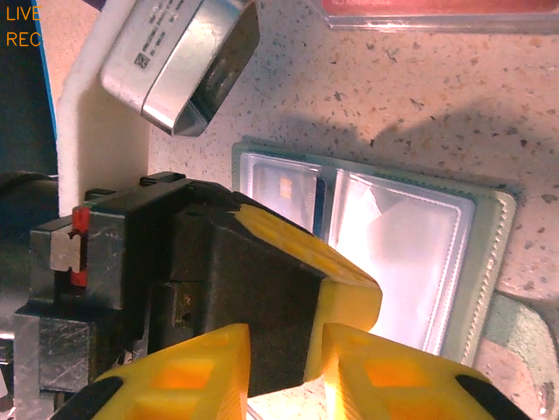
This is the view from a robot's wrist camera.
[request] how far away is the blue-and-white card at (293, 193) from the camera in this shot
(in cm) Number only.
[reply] 19.0
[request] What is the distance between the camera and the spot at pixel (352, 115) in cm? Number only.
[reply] 16.5
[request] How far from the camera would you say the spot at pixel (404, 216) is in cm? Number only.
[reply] 14.9
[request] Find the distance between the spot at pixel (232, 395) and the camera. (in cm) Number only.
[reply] 6.7
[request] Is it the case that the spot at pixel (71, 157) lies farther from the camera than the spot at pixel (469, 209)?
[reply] No
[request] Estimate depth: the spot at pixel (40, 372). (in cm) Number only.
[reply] 7.7
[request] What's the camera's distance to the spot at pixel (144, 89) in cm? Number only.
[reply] 9.3
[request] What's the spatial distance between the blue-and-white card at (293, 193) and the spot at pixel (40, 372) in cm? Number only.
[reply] 13.7
